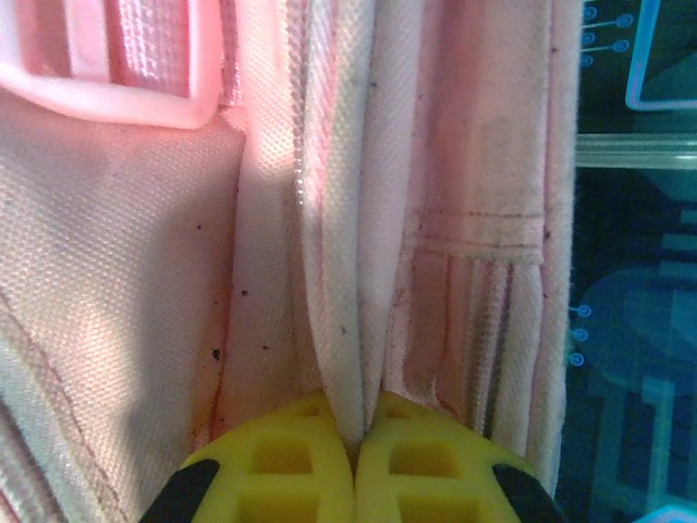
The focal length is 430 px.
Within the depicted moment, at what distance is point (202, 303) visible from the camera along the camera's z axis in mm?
85

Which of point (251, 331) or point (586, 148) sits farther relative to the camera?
point (586, 148)

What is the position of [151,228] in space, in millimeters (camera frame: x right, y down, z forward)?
(-35, -6, 76)

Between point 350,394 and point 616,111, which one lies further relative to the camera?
point 616,111

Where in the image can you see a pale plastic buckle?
(132, 76)

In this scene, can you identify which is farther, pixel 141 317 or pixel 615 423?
pixel 615 423

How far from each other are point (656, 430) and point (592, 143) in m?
0.44

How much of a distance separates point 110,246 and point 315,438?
0.05m

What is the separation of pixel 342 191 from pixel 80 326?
1.95 inches

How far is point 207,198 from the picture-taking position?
8.3 cm

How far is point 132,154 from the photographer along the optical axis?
0.247 ft

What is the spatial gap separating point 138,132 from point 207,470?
59 mm

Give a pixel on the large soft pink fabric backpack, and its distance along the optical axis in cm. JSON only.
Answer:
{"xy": [132, 274], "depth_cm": 7.4}

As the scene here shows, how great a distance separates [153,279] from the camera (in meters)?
0.08

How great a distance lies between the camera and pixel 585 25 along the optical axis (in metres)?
0.53

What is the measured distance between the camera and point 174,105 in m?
0.08

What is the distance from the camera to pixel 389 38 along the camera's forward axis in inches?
2.40

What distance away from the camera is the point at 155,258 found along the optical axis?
76mm

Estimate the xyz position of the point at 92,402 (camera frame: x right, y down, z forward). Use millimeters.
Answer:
(-45, 25, 74)
